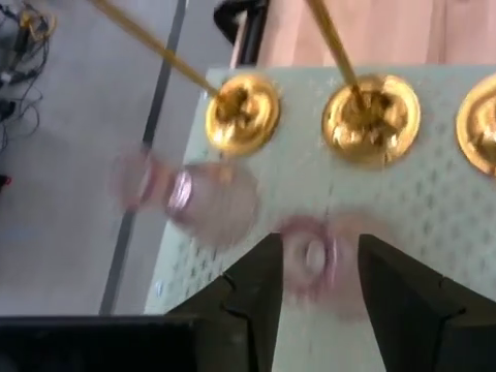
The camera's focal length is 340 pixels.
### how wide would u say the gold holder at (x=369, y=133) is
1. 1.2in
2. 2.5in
2

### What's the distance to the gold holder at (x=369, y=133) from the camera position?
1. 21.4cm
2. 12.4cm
1

